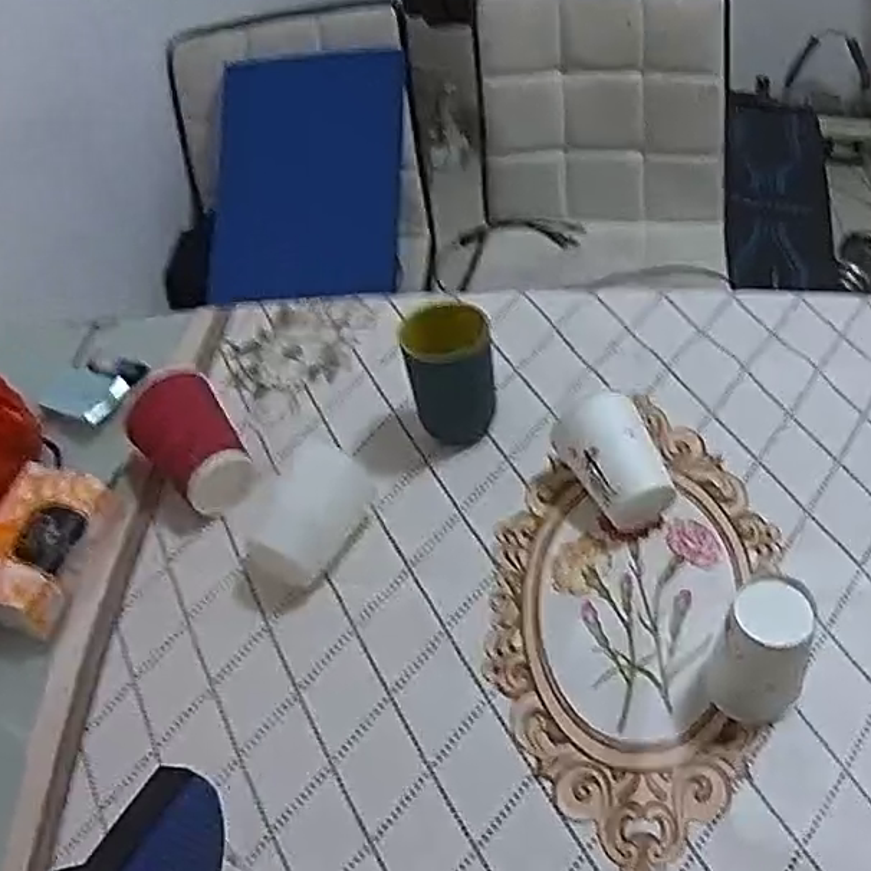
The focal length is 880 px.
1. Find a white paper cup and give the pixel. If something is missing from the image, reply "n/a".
<762, 648>
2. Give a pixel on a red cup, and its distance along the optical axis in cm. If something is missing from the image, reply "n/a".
<187, 437>, 67.3 centimeters
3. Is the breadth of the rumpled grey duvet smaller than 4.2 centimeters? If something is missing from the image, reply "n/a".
n/a
